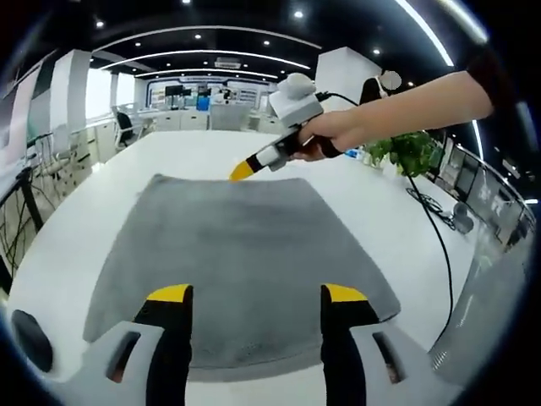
Question: Range to the towel at (x=241, y=254)? A rough figure will do. Write numbers in words.
Answer: Twenty-two centimetres

Question: Looking at this photo, what's the depth of the surface at (x=389, y=298)? A rough figure will do. Write numbers in words.
Answer: Seventeen centimetres

Question: Tell me the distance between the camera and the surface at (x=133, y=217). A rough figure will do. Write numbers in words.
Answer: Twenty-four centimetres

Question: is the surface at (x=122, y=160) further away than 80 centimetres from cam
(Y/N)
Answer: N

Question: Say how far the towel at (x=241, y=254) is from the surface at (x=166, y=123). A rough figure will do. Write numbers in words.
Answer: Two hundred seventy-eight centimetres

Question: How much distance separates the camera from the surface at (x=387, y=104)? A rough figure will do. Write numbers in words.
Answer: Sixteen centimetres

